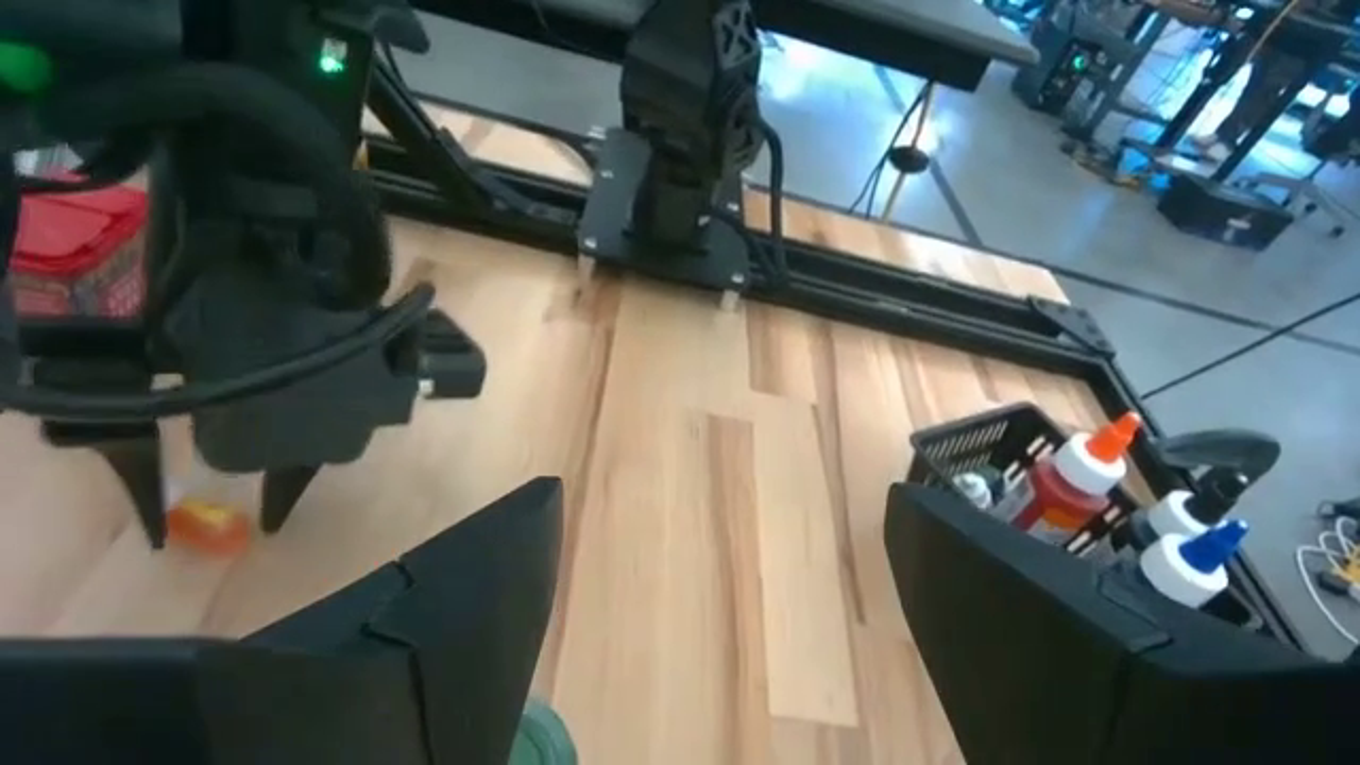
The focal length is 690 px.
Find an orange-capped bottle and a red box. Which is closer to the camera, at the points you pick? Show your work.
Orange-capped bottle: pixel (1057, 494), depth: about 32.0 cm
Red box: pixel (79, 249), depth: about 27.6 cm
Compare the depths: 27.6 < 32.0
Closer to the camera: red box
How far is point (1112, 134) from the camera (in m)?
4.200
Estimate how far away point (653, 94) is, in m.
0.420
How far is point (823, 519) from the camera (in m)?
0.380
